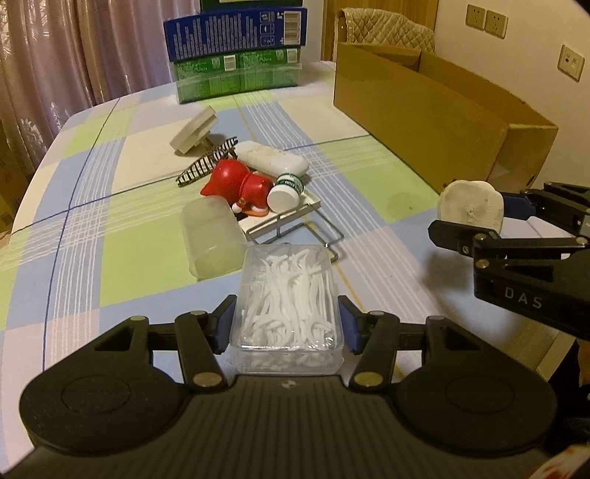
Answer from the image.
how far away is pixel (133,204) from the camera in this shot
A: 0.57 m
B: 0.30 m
B
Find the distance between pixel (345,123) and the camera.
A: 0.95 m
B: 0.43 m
B
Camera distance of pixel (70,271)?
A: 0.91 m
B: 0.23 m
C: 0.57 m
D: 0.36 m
B
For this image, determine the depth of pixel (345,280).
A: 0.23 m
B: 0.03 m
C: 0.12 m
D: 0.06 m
A
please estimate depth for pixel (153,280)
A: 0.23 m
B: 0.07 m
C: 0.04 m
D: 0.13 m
A
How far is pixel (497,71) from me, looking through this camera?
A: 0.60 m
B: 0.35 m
A
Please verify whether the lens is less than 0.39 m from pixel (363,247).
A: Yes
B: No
A
